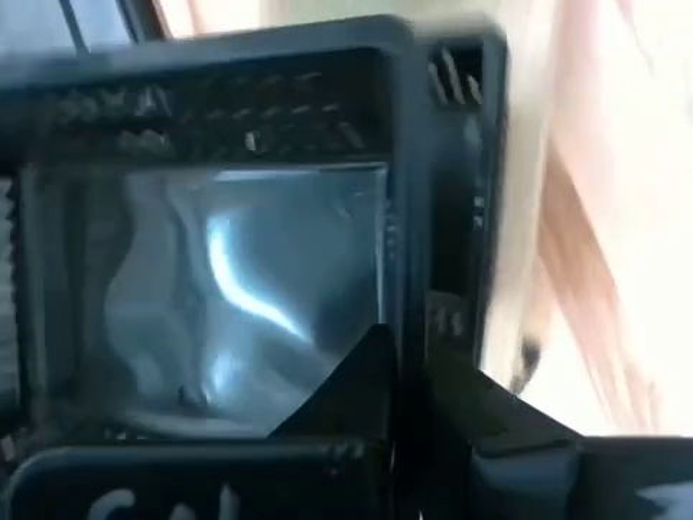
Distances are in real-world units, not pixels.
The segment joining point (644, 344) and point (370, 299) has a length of 122 millimeters.
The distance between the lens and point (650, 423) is 195 millimeters.
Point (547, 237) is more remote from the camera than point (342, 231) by 46 millimeters.
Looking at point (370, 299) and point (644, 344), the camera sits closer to point (370, 299).
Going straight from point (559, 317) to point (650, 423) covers 57 millimeters.
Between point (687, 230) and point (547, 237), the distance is 53 millimeters.
